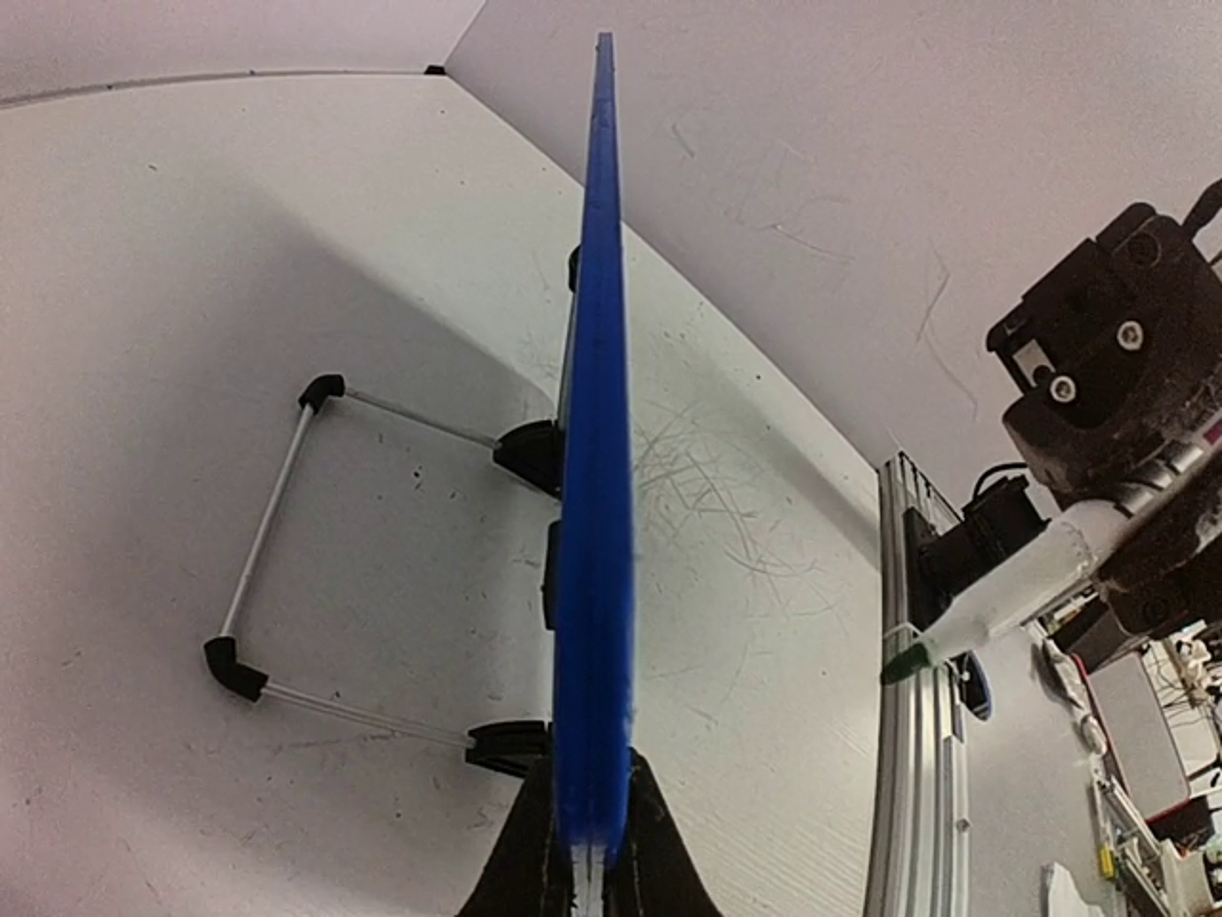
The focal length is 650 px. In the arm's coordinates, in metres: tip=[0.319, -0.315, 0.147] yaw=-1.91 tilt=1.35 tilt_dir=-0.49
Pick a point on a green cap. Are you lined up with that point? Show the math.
Green cap: at (913, 658)
Going straight down, the gripper lands at: (344, 877)
Offset right in the picture ≈ 0.015 m
Offset up in the picture ≈ 0.001 m
Picture right, in the arm's axes = (cos(yaw), sin(yaw)) = (cos(-1.91), sin(-1.91)) = (-0.333, -0.943)
Picture up, in the arm's axes = (-sin(yaw), cos(yaw)) = (0.943, -0.333)
Move = offset right × picture right + offset up × picture up = 0.015 × (-0.333, -0.943) + 0.001 × (0.943, -0.333) = (-0.004, -0.014) m
Goal = tip + move = (0.319, -0.315) + (-0.004, -0.014) = (0.315, -0.329) m
Distance to move = √((-0.004)² + (-0.014)²) = 0.015 m
Lined up (within 0.02 m)? 0.015 < 0.02, so yes
